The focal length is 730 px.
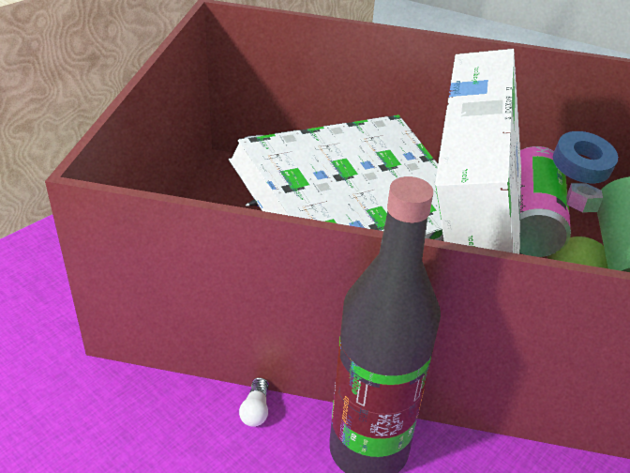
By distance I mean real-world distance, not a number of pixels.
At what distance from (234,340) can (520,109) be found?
47.4 centimetres

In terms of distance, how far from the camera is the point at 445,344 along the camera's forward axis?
2.100 feet

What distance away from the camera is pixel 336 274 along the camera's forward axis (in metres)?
0.61

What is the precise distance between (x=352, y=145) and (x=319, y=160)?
0.187 feet

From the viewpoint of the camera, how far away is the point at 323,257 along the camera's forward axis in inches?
23.78

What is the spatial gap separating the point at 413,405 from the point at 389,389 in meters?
0.04

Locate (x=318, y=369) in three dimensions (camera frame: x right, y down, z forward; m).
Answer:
(0.003, 0.126, 0.696)

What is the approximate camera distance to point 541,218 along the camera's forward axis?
739 mm

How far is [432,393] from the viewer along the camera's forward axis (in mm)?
685

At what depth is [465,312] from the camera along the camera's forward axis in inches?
24.06

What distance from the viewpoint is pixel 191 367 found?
733 millimetres

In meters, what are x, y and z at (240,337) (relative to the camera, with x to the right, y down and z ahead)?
(-0.070, 0.095, 0.689)

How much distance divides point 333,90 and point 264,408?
0.44 metres

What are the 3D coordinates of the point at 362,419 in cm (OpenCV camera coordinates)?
(3.9, 15.2, 60.4)

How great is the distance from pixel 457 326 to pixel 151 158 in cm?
39.7

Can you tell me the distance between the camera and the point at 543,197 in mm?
751

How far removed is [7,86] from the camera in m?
0.97
